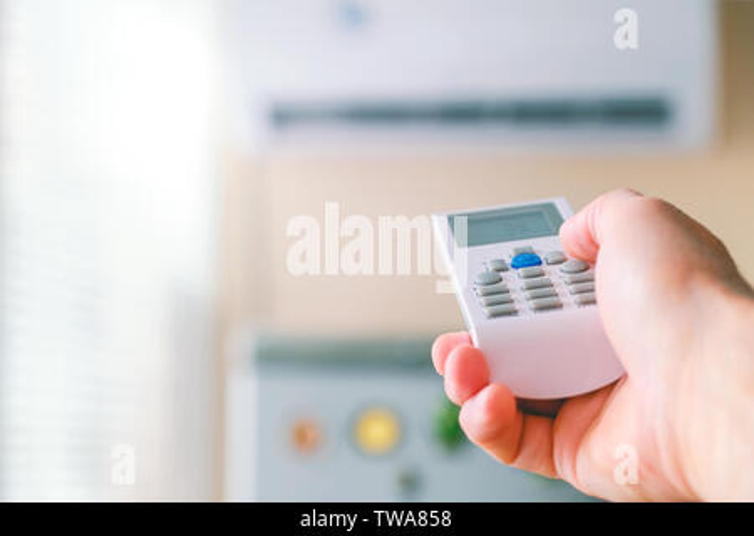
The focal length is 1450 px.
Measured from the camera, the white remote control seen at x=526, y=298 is 65.5 centimeters away.
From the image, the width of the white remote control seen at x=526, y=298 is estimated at 6.1 centimeters.
